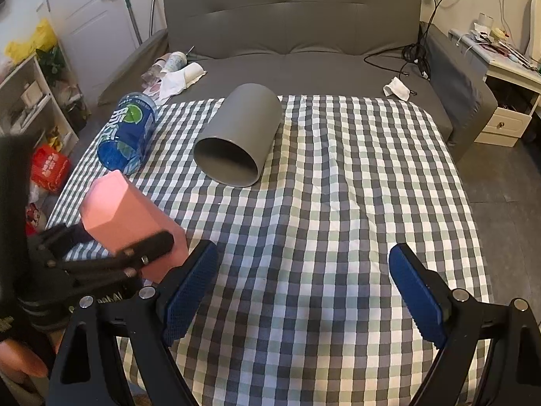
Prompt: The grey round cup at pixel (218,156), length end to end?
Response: I'd say 4.6 inches.

